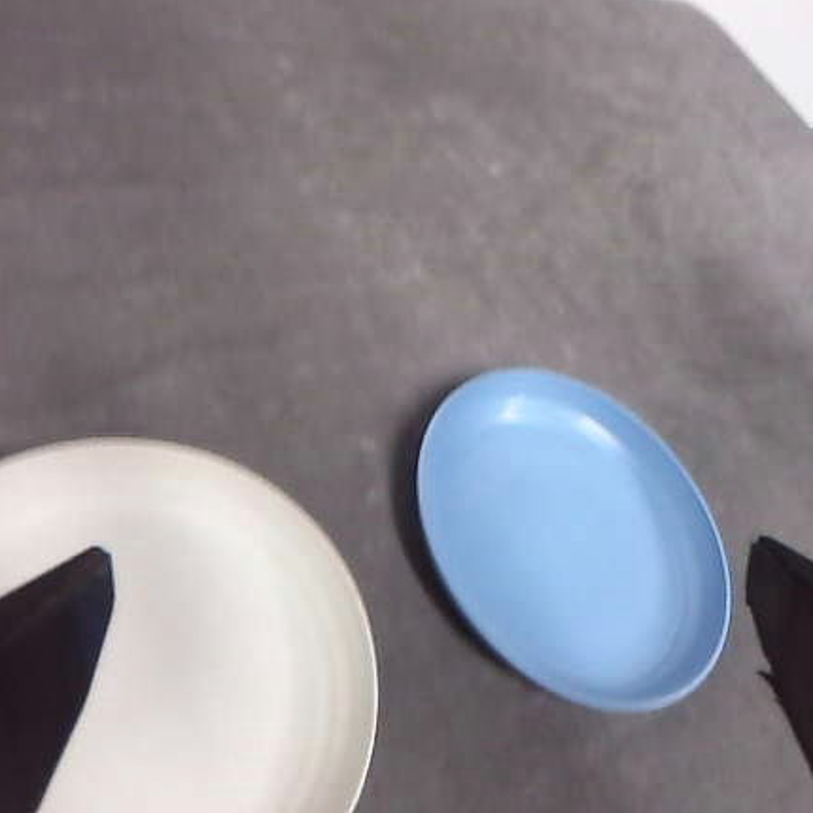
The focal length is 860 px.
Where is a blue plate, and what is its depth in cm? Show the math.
Pixel: (571, 534)
Endpoints: (459, 385), (683, 694)
Size in the image = sqrt((683 - 459)**2 + (694 - 385)**2) = 382 px
Real size ~ 20.2 cm
Distance = focal length * real size / size in the image = 860 * 20.2 / 382 = 45.5 cm
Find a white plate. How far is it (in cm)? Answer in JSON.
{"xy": [172, 634], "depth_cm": 36.9}
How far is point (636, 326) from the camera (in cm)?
65.8
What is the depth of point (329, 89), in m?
0.655
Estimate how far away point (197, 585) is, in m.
0.386
